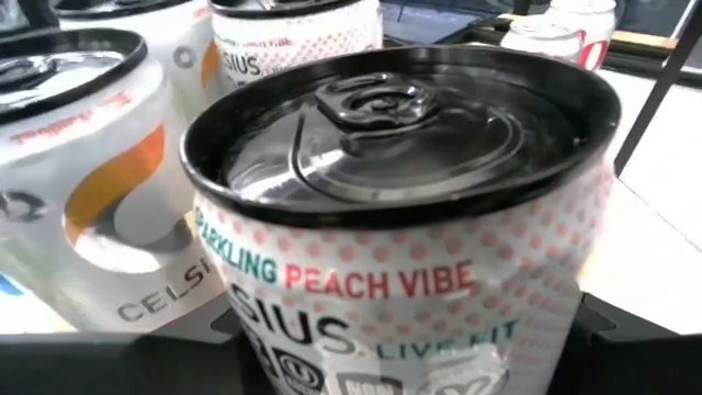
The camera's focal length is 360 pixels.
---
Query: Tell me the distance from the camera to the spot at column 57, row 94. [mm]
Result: 65 millimetres
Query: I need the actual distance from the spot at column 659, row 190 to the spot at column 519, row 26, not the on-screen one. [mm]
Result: 190 millimetres
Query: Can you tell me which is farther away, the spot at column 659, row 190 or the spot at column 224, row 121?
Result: the spot at column 659, row 190
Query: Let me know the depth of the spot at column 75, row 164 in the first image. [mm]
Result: 68 millimetres
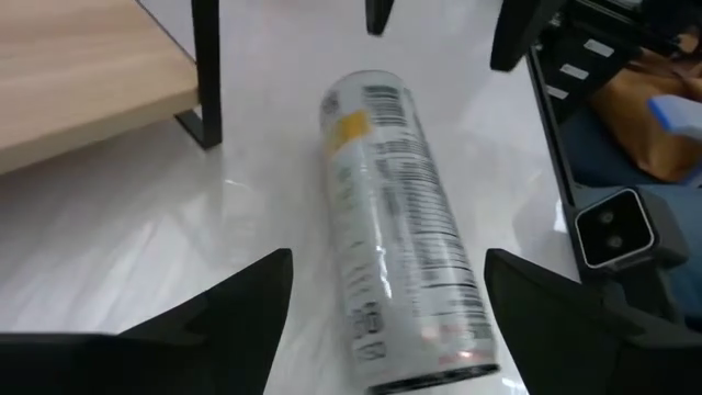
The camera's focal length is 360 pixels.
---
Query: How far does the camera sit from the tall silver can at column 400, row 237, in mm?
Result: 140 millimetres
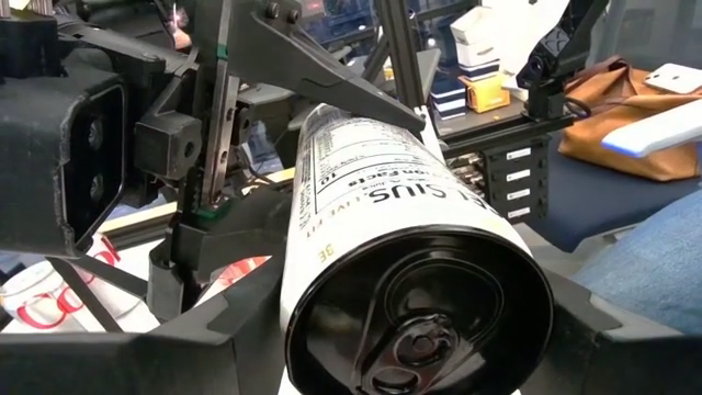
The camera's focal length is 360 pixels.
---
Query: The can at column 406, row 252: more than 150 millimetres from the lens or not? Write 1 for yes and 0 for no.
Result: 0
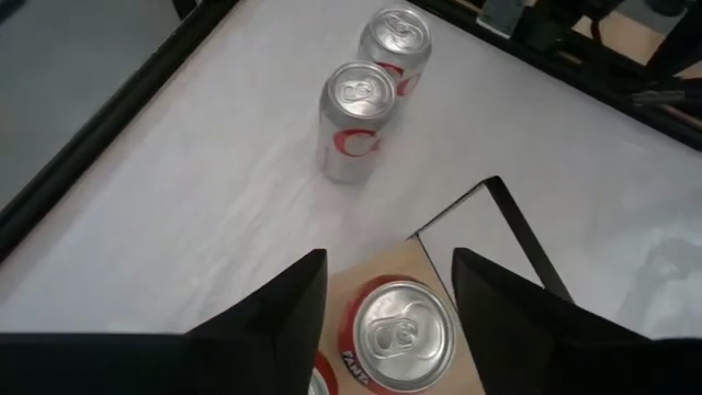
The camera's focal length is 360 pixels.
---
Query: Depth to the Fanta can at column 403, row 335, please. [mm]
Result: 179 millimetres
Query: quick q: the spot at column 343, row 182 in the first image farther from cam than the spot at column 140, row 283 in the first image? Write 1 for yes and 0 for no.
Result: 0
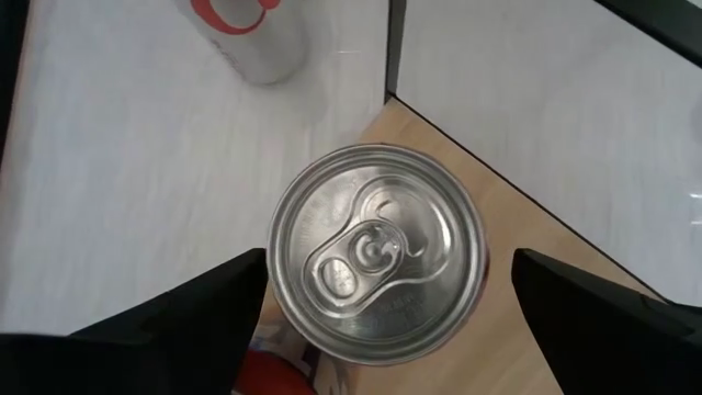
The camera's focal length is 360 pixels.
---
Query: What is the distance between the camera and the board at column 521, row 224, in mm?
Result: 197 millimetres
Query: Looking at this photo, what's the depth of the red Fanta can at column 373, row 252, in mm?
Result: 87 millimetres
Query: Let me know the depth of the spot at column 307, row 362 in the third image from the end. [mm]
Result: 36 millimetres
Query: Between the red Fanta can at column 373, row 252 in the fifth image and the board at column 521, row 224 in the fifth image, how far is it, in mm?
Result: 142 millimetres
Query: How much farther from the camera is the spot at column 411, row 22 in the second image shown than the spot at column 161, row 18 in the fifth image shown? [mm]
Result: 71 millimetres
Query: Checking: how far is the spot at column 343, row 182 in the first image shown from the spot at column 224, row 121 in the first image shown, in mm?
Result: 33 millimetres
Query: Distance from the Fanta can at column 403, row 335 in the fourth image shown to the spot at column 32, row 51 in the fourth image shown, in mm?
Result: 1635 millimetres
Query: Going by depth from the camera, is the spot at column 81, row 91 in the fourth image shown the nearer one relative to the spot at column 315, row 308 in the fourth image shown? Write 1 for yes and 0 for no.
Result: 0
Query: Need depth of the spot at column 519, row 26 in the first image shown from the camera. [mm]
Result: 301 millimetres
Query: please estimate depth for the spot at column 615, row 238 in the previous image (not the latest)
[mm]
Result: 405 millimetres
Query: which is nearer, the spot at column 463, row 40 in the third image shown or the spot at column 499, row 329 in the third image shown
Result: the spot at column 499, row 329 in the third image shown
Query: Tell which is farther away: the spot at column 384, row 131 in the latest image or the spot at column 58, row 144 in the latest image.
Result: the spot at column 58, row 144 in the latest image
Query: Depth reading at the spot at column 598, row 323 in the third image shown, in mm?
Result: 62 millimetres
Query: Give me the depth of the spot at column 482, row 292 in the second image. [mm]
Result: 205 millimetres
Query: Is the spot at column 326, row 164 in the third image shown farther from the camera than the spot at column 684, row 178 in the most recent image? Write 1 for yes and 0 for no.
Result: 0
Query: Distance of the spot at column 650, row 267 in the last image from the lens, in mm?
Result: 232 millimetres
